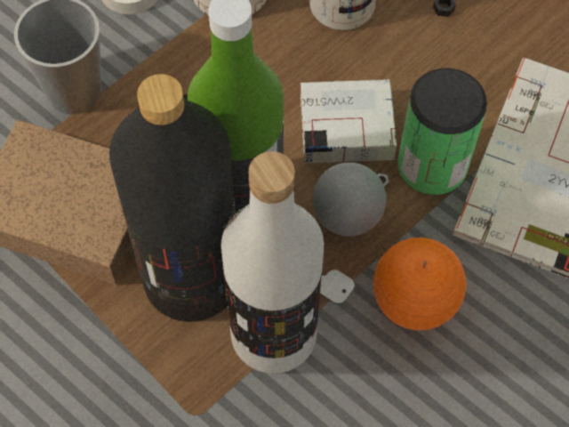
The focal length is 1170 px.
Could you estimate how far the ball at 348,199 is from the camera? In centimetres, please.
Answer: About 102.0cm
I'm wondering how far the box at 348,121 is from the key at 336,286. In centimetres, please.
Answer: About 16.0cm
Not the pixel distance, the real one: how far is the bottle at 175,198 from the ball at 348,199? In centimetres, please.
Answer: About 23.6cm
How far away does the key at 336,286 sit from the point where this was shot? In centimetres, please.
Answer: About 104.8cm
